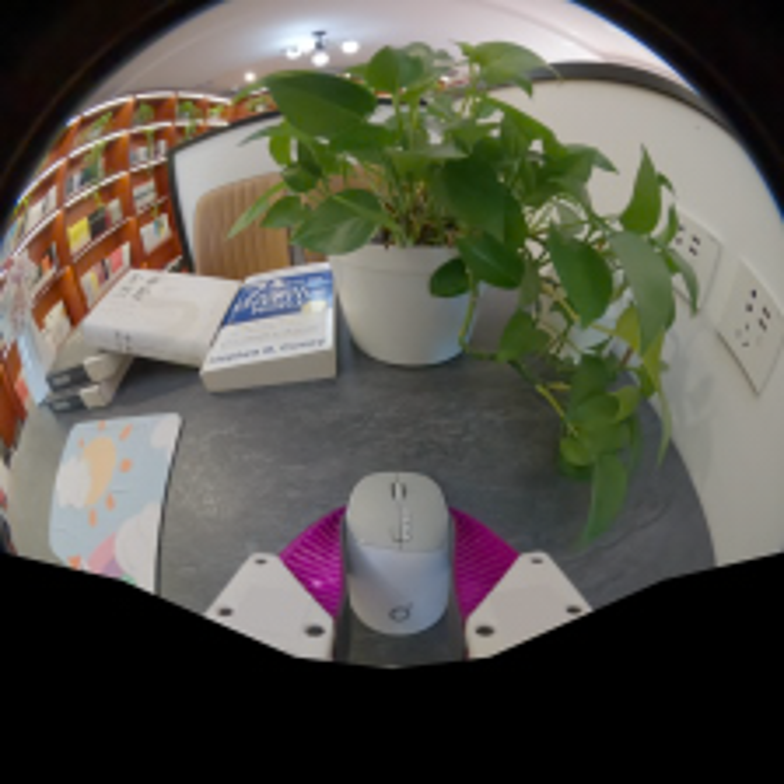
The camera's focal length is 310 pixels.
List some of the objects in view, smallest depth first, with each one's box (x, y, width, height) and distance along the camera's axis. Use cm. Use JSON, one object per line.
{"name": "white book", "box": [80, 270, 158, 98], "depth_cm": 27.0}
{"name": "blue and white book", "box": [200, 262, 136, 130], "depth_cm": 29.9}
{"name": "wooden chair", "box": [192, 172, 98, 108], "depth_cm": 99.3}

